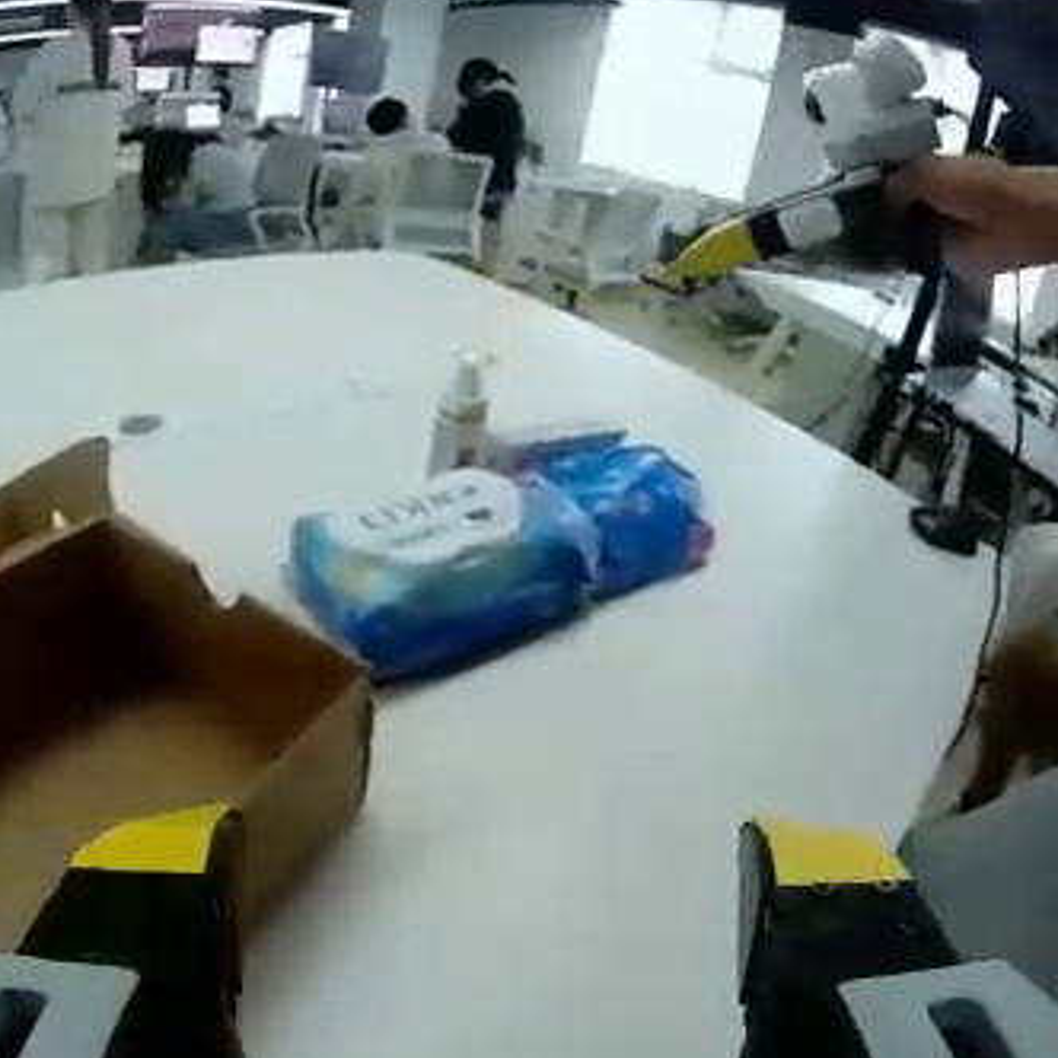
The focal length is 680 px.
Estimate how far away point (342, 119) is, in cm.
336.4
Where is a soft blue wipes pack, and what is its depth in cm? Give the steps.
Position in the image: (457, 568)
Endpoints: (423, 489), (474, 654)
Span in pixels = sqrt((474 - 423)^2 + (654 - 489)^2) = 173 px
True span ≈ 9.3 cm
Distance = focal length * true span / span in pixels = 680 * 9.3 / 173 = 36.6 cm
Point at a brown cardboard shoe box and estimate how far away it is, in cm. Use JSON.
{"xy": [87, 654], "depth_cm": 28.4}
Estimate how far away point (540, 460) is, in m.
0.465
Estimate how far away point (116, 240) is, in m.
2.493
